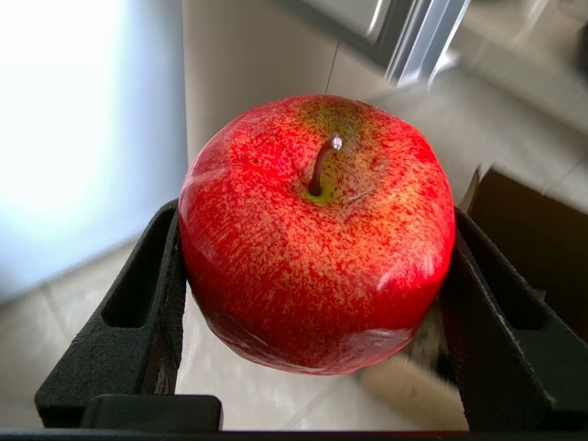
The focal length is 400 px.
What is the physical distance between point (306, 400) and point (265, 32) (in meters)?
0.966

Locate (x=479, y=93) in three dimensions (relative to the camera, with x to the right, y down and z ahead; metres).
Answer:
(0.976, -0.671, 2.126)

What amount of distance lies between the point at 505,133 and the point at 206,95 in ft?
4.928

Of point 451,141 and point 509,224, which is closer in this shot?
point 509,224

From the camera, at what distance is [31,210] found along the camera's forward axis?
849 mm

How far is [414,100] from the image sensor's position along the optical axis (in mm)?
1964

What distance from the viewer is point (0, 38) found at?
24.03 inches

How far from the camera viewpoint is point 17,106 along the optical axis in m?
0.690

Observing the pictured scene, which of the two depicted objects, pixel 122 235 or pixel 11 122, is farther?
pixel 122 235

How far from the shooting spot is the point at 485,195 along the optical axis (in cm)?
106.0

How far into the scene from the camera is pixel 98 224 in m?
1.013

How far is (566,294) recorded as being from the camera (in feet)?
3.691

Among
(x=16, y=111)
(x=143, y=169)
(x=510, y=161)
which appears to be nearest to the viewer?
(x=16, y=111)

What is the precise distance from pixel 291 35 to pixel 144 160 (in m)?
0.566

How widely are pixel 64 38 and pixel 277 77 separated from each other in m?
0.674

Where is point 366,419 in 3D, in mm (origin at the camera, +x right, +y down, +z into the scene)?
(173, 477, 955)

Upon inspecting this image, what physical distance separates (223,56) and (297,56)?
288 mm

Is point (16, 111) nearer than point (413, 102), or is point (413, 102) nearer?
point (16, 111)

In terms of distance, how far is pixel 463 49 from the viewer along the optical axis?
47.0 cm

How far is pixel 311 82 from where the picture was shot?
4.482ft

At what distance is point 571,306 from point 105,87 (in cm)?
131.9

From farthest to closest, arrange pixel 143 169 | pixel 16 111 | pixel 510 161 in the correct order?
pixel 510 161, pixel 143 169, pixel 16 111

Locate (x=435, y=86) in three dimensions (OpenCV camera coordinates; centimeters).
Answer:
(72.4, -69.4, 207.3)
